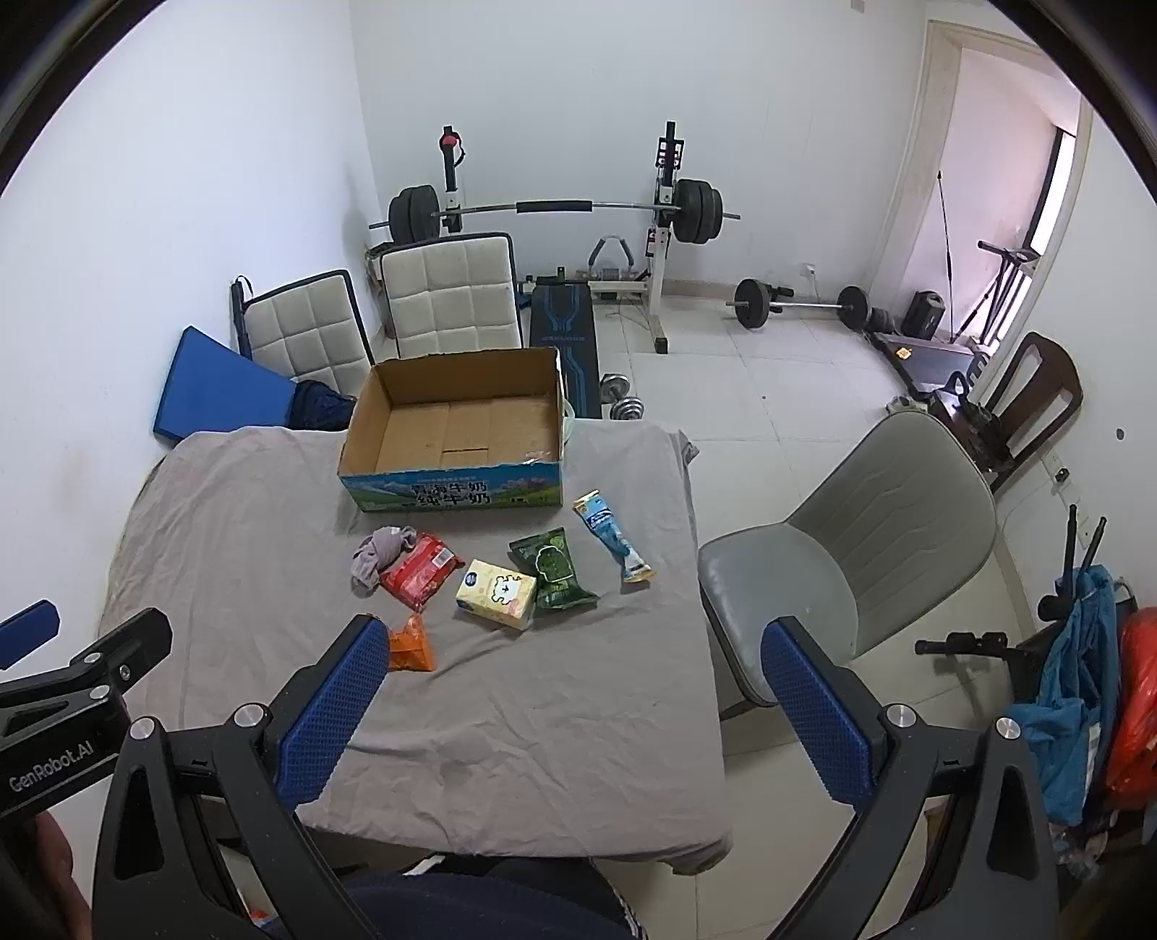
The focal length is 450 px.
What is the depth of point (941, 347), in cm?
224.9
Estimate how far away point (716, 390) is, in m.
1.92
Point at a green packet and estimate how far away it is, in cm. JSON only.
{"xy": [554, 570], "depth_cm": 59.1}
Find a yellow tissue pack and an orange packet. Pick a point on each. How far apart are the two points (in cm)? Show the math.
Yellow tissue pack: at (497, 595), depth ~ 55.7 cm
Orange packet: at (411, 648), depth ~ 52.0 cm
Offset across the image ~ 13.1 cm
Depth offset = 55.7 - 52.0 = 3.7 cm
Straight-line distance = sqrt(offset across the image**2 + depth offset**2) = sqrt(13.1**2 + 3.7**2) = 13.6 cm
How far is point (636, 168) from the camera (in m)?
1.78
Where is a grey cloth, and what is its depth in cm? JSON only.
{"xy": [380, 554], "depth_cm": 59.9}
